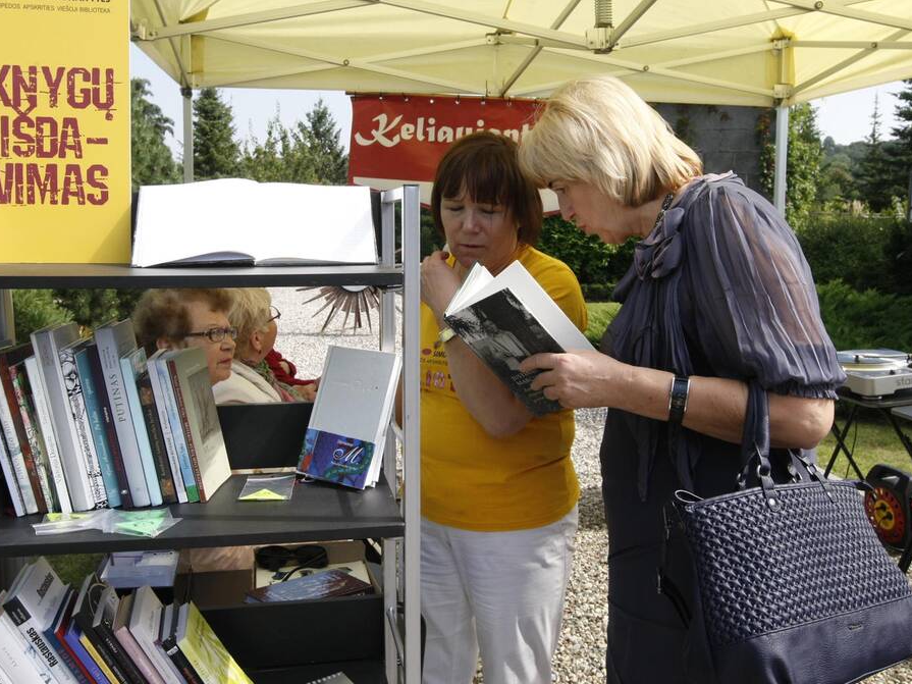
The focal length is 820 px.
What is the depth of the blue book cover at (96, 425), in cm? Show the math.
Edges: (84, 344), (115, 508)
Actual size ≈ 28.3 cm
Size in pixels = √((115 - 84)² + (508 - 344)²) = 167 px
Distance = focal length × actual size / size in pixels = 820 × 28.3 / 167 = 139.0 cm
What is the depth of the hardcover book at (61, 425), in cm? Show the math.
Edges: (54, 326), (91, 509)
Actual size ≈ 31.3 cm
Size in pixels = √((91 - 54)² + (509 - 326)²) = 187 px
Distance = focal length × actual size / size in pixels = 820 × 31.3 / 187 = 137.3 cm
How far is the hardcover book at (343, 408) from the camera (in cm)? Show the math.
Edges: (365, 349), (334, 484)
Actual size ≈ 26.5 cm
Size in pixels = √((365 - 334)² + (484 - 349)²) = 139 px
Distance = focal length × actual size / size in pixels = 820 × 26.5 / 139 = 156.3 cm
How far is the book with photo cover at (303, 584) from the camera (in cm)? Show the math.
Edges: (248, 599), (371, 585)
Actual size ≈ 29.3 cm
Size in pixels = √((371 - 248)² + (599 - 585)²) = 124 px
Distance = focal length × actual size / size in pixels = 820 × 29.3 / 124 = 193.8 cm
